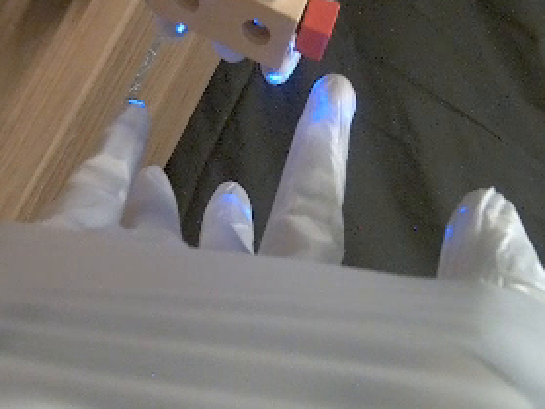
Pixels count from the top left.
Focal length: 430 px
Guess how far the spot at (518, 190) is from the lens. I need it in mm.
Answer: Somewhere near 709mm.
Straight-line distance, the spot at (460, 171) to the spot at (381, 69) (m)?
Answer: roughly 0.194m
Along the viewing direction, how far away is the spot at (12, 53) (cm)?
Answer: 22.8cm from the camera.
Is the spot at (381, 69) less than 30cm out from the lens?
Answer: No
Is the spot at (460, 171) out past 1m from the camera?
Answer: No
